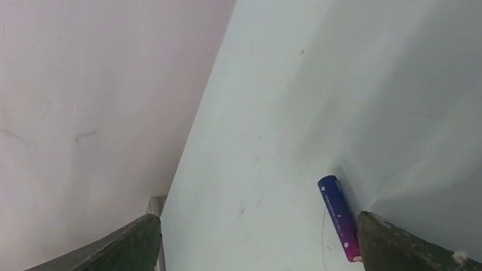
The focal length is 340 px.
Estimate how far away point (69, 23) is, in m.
0.366
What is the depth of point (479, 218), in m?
0.110
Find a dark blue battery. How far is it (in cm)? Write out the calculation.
Pixel: (339, 217)
Edges: (326, 177), (359, 261)
Apparent size = sqrt((359 - 326)^2 + (261 - 177)^2) = 90 px
True size ≈ 4.4 cm
Depth = focal length * true size / apparent size = 340 * 4.4 / 90 = 16.6 cm
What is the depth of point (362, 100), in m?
0.161
